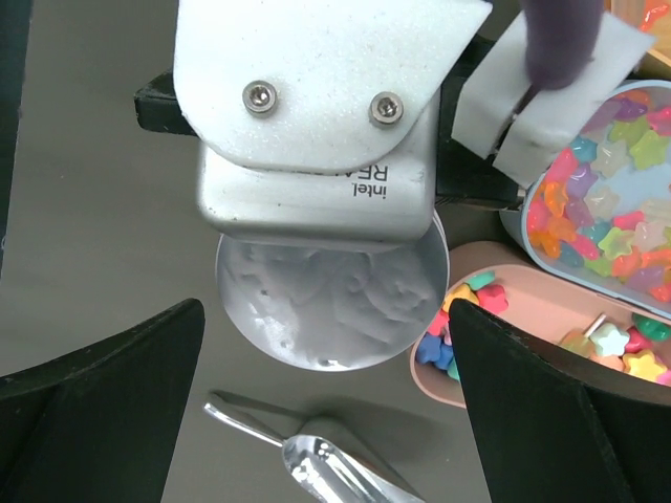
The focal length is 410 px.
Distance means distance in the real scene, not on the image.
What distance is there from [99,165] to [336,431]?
23.3 cm

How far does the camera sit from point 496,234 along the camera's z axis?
25.6cm

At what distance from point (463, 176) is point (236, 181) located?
41 millimetres

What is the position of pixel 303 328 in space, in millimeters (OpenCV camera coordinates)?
(-12, 28, 155)

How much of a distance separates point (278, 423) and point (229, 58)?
30.2 centimetres

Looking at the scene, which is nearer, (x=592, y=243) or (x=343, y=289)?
(x=343, y=289)

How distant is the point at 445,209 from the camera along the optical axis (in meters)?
0.248

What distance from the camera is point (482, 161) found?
7.5 centimetres

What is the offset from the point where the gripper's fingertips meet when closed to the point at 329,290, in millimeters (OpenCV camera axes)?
(2, -7, 1)

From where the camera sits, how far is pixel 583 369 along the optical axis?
88 millimetres

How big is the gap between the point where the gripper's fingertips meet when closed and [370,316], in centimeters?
1.8

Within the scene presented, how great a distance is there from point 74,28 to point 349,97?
0.209 metres

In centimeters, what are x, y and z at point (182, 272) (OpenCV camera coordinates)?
(-9.7, 1.1, 26.1)

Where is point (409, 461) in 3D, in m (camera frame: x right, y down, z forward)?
(0.062, 0.173, 0.342)

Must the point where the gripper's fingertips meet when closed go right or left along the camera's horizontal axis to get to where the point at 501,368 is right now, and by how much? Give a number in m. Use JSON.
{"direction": "right", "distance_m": 0.047}

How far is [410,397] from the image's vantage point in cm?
31.2

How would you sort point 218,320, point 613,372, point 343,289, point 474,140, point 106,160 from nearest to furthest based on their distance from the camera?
point 474,140, point 613,372, point 343,289, point 106,160, point 218,320

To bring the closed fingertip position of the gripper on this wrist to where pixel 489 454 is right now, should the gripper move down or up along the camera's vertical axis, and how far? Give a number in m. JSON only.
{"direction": "down", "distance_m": 0.035}

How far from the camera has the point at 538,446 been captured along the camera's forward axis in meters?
0.087

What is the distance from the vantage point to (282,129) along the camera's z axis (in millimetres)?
67

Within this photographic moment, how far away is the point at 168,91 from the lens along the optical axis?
0.393 ft

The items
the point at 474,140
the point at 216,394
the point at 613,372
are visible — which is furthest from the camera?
the point at 216,394

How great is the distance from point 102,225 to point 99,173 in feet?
0.107

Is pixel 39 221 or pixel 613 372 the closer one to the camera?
pixel 613 372

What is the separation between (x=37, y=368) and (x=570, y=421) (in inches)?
4.25

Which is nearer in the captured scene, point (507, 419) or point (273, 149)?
point (273, 149)

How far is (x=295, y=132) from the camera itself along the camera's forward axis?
6.7 cm
